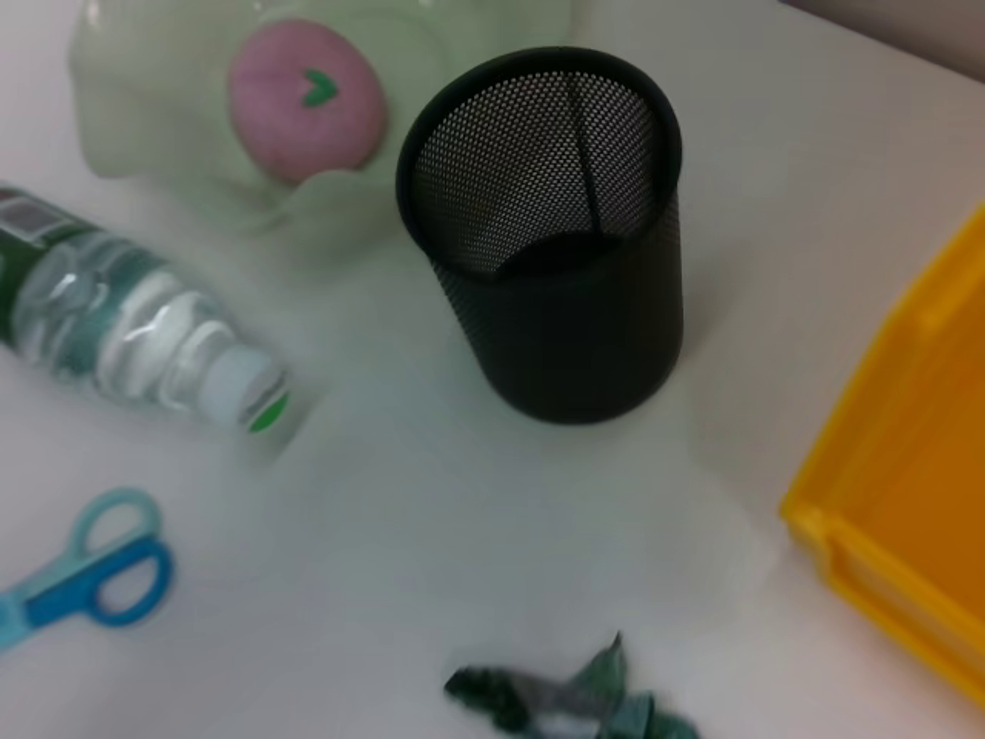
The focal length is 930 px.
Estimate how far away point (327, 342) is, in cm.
38.0
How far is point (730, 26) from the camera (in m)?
0.410
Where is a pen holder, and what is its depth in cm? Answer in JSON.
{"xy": [562, 293], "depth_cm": 26.0}
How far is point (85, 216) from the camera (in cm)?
43.6
